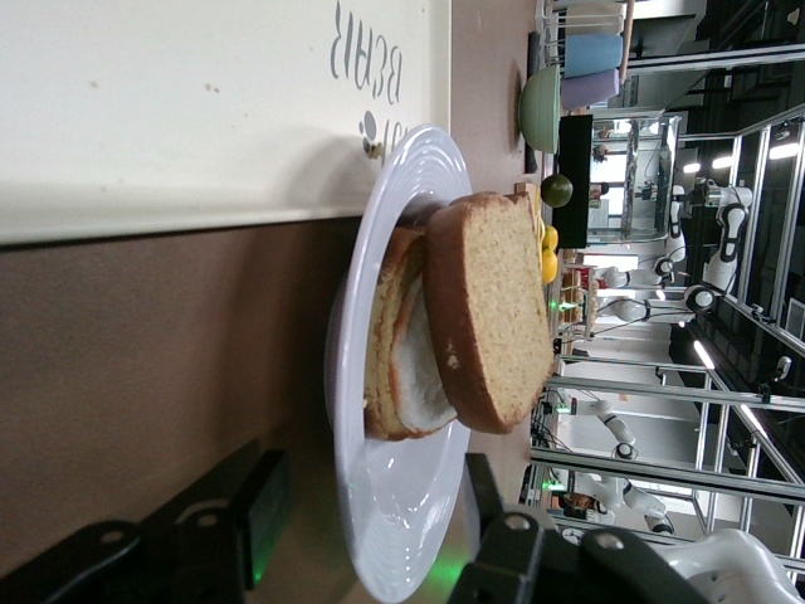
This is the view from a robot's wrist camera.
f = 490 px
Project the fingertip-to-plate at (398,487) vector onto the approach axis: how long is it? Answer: 74 mm
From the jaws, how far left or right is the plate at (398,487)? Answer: right by 6 mm
